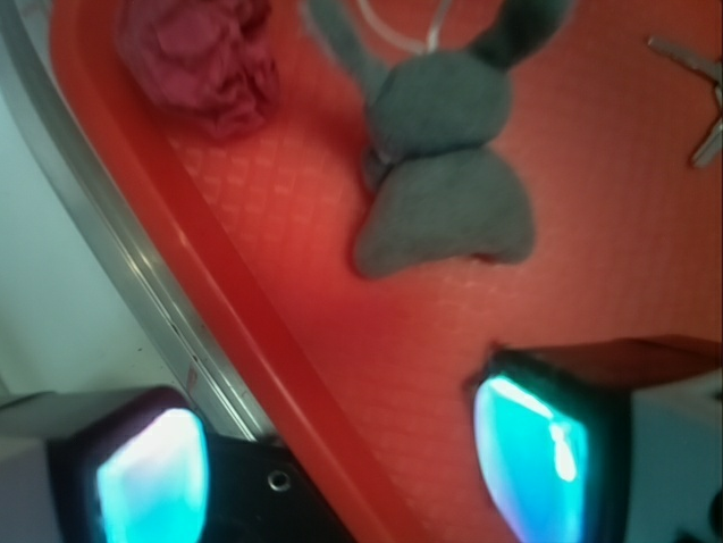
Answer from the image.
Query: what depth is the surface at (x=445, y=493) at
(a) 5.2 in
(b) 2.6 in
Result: (a) 5.2 in
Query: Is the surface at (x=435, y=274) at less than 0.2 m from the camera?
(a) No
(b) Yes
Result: (b) Yes
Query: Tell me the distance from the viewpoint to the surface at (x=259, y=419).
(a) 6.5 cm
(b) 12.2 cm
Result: (b) 12.2 cm
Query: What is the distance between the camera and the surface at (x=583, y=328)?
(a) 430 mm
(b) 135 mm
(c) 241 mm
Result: (b) 135 mm
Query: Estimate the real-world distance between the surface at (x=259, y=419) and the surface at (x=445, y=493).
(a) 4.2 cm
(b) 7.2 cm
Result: (b) 7.2 cm
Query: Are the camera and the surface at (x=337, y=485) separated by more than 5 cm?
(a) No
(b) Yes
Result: (b) Yes
